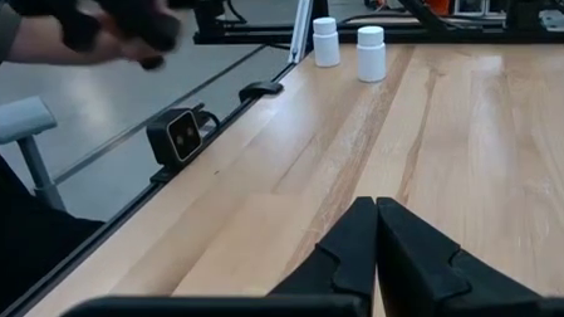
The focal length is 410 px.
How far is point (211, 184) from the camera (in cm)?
39.2
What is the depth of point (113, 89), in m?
2.985
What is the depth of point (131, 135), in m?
2.275
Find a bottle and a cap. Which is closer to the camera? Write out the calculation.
Bottle: pixel (325, 35), depth ≈ 63.7 cm
Cap: pixel (371, 33), depth ≈ 55.7 cm
Compare the depths: 55.7 < 63.7
Answer: cap
